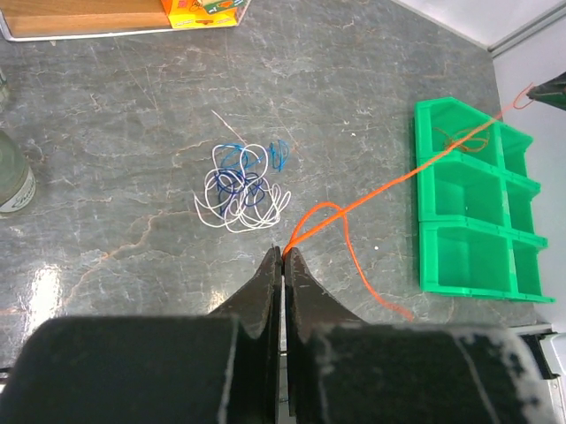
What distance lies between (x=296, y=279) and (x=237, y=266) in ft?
1.210

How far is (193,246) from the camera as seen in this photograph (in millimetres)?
443

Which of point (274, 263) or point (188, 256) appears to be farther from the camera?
point (188, 256)

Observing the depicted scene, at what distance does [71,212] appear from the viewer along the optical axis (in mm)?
385

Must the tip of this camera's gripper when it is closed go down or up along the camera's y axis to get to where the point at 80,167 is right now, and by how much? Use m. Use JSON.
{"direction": "up", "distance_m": 0.072}

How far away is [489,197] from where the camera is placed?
682mm

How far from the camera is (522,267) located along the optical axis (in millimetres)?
754

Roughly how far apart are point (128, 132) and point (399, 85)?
0.532 meters

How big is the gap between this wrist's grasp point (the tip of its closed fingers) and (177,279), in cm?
31.3

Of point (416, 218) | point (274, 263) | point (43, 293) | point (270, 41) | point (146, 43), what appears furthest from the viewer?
point (416, 218)

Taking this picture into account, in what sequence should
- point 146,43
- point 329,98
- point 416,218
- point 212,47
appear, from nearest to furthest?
point 146,43, point 212,47, point 329,98, point 416,218

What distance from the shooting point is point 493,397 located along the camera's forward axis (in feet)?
0.097

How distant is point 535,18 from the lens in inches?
33.79

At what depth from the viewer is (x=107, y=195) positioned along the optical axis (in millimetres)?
406

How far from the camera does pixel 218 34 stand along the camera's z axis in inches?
20.65

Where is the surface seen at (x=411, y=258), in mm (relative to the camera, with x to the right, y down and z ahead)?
(222, 82, 623)

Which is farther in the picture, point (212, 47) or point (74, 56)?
point (212, 47)

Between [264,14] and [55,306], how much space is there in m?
0.523

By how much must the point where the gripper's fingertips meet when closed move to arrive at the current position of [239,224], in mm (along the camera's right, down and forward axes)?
(-65, -3, 329)

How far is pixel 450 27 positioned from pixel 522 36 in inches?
8.12

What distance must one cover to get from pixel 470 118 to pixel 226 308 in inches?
29.62

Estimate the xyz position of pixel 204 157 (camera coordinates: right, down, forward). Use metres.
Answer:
(-0.115, -0.076, 0.474)

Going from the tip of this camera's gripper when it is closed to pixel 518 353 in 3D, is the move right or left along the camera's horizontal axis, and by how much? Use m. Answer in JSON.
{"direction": "right", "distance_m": 0.024}

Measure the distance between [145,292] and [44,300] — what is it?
99 mm

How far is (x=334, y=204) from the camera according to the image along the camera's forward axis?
22.20 inches

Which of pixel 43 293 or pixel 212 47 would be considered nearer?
pixel 43 293

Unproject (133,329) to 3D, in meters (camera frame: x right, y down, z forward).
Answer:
(-0.015, 0.011, 0.033)
